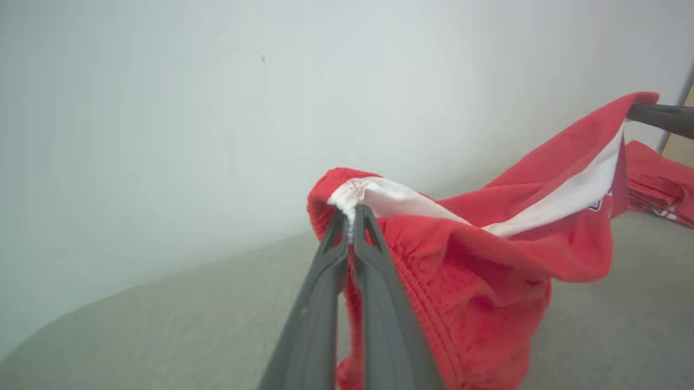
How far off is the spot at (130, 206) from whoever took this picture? 425 mm
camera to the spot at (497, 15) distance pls 525 mm
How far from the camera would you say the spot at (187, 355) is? 258 mm
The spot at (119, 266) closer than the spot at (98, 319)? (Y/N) N
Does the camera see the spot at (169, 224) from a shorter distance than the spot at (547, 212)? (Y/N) N
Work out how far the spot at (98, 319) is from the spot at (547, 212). 520 mm
